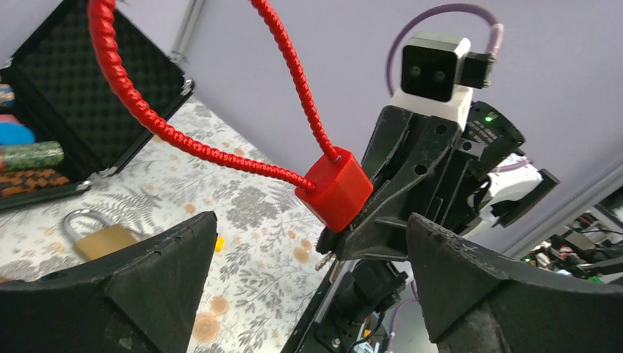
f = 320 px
Give the depth of pixel [452, 130] relative to the camera. [metres] Just the number.
=> 0.206
Can you tell how far pixel [68, 149] is from the camera, in metres? Just the number.
=> 0.487
Pixel [167, 198] or pixel [503, 145]: which one is farther away from the camera?
=> pixel [167, 198]
Straight-line distance, pixel [68, 149] to pixel [503, 145], in metres? Just the number.
=> 0.587
what depth is pixel [535, 51] at
[metres] Just the number.
=> 0.636
how far away is pixel [345, 307] from pixel [452, 130]
[metres] Just the number.
=> 0.444
Work out how far pixel [345, 307] is from the camera's viewpoint. [metres] Just the number.
=> 0.564
depth of pixel [161, 93]
[metres] Just the number.
=> 0.493
